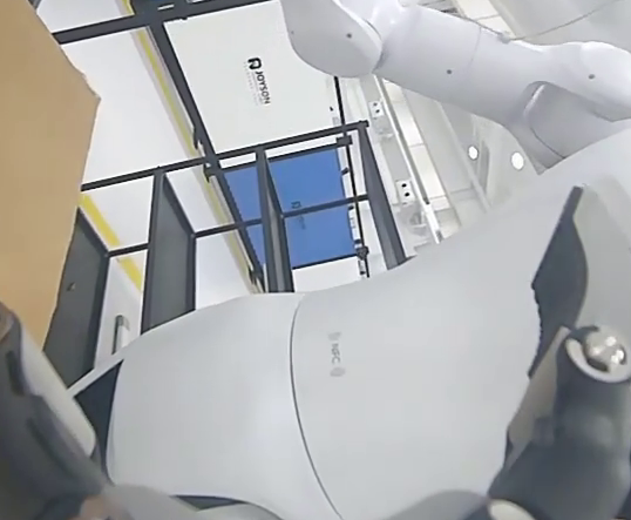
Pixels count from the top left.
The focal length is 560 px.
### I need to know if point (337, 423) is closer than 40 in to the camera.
Yes.

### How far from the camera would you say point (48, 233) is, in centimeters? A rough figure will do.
Approx. 29 cm.

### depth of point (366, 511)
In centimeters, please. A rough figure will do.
Approx. 46 cm.

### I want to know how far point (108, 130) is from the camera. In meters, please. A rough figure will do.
Approx. 2.51 m.

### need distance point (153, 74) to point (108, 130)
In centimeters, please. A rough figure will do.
Approx. 80 cm.

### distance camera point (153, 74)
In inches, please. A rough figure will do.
Approx. 124 in.

